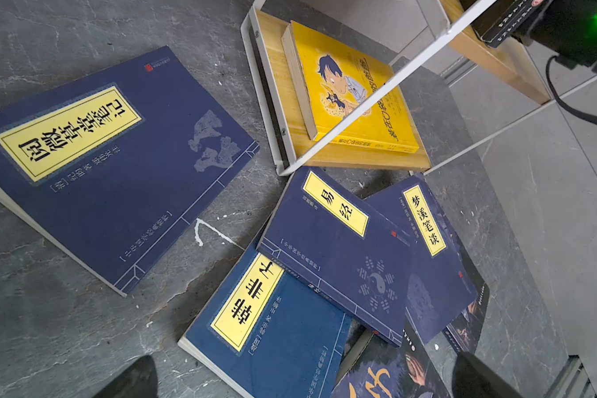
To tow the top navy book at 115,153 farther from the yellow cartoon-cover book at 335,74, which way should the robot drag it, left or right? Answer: Left.
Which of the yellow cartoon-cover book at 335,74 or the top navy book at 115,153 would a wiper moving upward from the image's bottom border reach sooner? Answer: The top navy book.
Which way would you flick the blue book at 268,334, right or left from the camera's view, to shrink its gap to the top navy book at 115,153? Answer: Left.
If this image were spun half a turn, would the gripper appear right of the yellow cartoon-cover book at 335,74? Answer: Yes.
